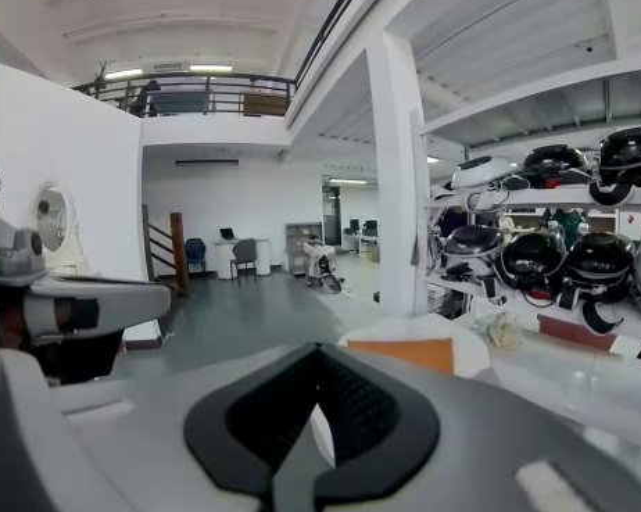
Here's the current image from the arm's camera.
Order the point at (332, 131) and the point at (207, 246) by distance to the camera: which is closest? the point at (332, 131)
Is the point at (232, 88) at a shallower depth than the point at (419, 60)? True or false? false
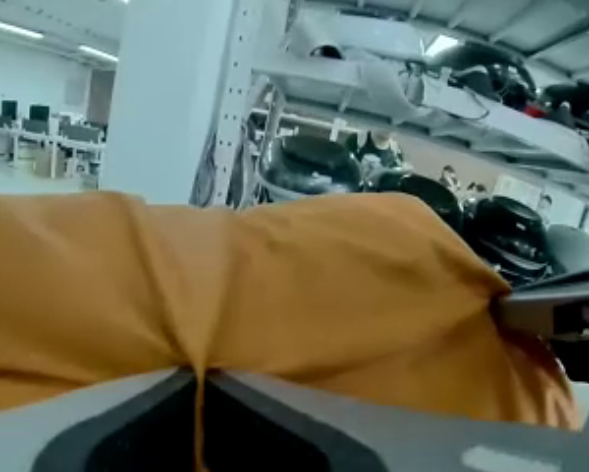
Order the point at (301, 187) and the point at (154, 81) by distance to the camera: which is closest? the point at (154, 81)
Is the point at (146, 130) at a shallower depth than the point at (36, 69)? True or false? true
